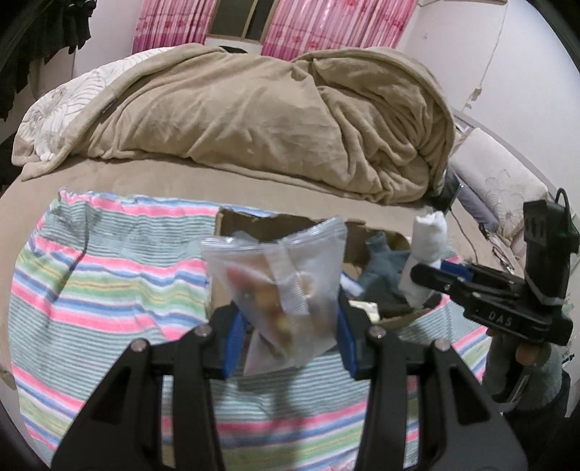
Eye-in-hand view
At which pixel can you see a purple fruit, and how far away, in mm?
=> Not found
At which pixel can you see the open cardboard box, and how far away, in mm?
=> [246, 223], 228 mm
Let me know the depth of the cloth near [428, 249]. A rough figure will do.
=> About 163 mm
Work out how far the spot at [263, 53] is from the camera's viewpoint. A rough figure will do.
=> About 1952 mm
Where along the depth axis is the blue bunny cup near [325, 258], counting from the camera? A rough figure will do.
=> Not found
Which one is less deep in the scene, the spot at [458, 286] or the heaped tan duvet near [253, 108]?
=> The spot at [458, 286]
Who's closer to the camera, the spot at [126, 168] or the spot at [197, 346]?
=> The spot at [197, 346]
